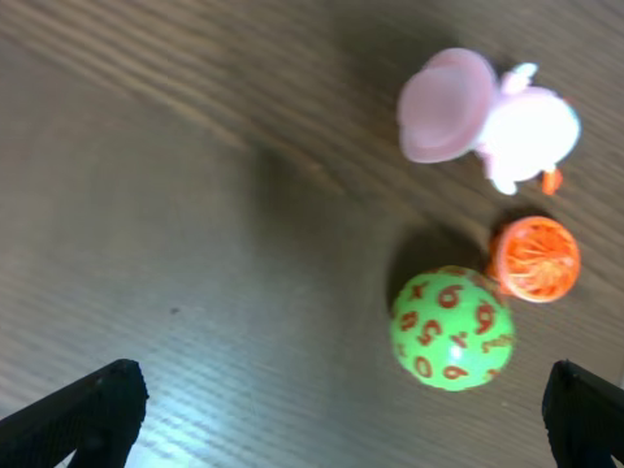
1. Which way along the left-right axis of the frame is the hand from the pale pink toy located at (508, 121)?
left
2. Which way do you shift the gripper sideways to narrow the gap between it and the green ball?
right
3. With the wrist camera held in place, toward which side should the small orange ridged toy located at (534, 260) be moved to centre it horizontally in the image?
left
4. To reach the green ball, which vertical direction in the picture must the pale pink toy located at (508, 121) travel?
down
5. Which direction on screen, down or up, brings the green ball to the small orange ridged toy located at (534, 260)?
up
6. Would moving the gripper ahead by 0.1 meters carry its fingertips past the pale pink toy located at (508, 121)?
no
